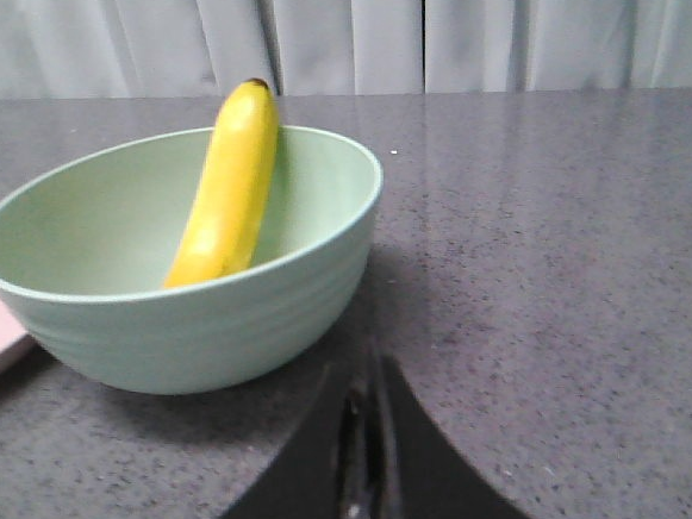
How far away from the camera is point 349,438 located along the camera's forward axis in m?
0.088

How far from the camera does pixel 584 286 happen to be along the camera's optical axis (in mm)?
364

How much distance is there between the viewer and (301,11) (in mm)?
729

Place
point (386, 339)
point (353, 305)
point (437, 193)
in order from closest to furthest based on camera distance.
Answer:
point (386, 339), point (353, 305), point (437, 193)

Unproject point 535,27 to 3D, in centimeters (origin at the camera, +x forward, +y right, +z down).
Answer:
(67.9, 22.0, -27.0)

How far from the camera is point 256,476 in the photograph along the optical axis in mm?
265

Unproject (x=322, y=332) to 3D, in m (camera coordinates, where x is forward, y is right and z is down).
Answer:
(0.291, -0.012, 0.036)

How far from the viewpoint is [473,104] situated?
0.688 meters

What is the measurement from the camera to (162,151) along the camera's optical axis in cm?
38.0

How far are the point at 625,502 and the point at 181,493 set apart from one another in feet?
0.606

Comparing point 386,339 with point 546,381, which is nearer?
point 546,381

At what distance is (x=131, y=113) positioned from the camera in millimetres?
773

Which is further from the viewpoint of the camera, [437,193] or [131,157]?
[437,193]

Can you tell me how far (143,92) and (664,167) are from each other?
67.0 cm

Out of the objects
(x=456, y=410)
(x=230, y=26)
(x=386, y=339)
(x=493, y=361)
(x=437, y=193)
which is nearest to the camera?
(x=456, y=410)

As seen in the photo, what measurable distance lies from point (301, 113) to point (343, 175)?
1.293 ft

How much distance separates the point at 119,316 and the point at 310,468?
0.167 m

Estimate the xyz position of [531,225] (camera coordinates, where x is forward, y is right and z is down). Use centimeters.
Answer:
(43.4, 13.8, -2.5)

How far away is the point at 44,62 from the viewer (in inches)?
33.45

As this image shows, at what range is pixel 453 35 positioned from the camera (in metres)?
0.702

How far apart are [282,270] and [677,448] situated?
0.188 metres

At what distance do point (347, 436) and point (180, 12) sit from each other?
784mm
